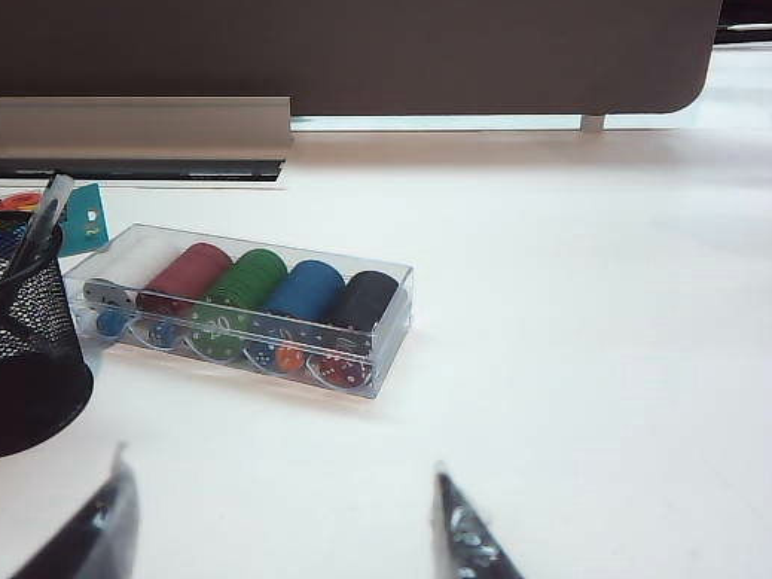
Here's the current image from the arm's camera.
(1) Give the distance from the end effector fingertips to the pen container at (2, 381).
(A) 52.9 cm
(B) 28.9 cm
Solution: B
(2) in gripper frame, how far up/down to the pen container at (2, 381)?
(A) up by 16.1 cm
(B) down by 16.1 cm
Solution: B
